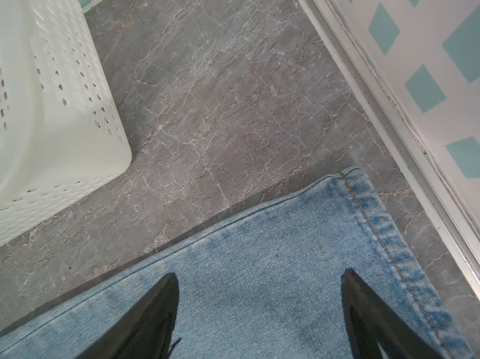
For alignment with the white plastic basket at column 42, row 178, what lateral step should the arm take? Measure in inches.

Left 4.6 inches.

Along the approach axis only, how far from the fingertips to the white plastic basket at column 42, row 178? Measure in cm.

Approximately 3.3 centimeters.

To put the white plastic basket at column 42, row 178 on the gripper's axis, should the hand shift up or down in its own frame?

Up.

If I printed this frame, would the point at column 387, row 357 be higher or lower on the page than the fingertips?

Lower.

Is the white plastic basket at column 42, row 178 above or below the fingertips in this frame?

Above.

